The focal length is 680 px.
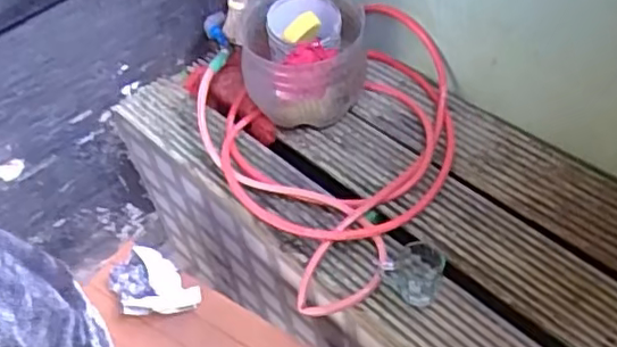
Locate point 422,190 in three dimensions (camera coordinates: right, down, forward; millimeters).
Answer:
(197, 29, 1179)

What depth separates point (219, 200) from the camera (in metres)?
1.26

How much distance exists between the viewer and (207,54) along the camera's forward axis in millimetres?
1420

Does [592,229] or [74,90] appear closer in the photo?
[592,229]

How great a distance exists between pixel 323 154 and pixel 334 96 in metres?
0.11

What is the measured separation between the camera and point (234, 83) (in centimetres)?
135.8

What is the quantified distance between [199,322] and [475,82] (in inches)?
25.48

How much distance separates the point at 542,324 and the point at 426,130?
0.40 metres

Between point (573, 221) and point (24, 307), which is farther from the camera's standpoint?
point (573, 221)

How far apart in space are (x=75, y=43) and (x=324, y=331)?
0.70 m

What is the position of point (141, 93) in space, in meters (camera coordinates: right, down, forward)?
(-0.348, -0.166, 1.402)

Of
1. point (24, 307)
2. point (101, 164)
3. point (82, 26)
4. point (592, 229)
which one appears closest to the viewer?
point (24, 307)

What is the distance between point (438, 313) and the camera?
3.440 ft

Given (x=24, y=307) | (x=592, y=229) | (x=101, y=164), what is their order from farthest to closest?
(x=101, y=164) → (x=592, y=229) → (x=24, y=307)

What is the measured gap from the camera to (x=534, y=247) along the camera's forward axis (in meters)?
1.10

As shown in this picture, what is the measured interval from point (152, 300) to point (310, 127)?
16.56 inches

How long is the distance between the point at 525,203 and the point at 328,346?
45.4 cm

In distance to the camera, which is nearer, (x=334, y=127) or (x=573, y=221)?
(x=573, y=221)

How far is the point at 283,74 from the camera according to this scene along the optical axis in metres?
1.17

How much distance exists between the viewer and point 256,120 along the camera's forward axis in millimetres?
1290

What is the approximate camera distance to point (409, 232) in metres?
1.15

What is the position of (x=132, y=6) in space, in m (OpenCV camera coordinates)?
(-0.330, -0.313, 1.254)

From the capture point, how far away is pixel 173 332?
1175mm
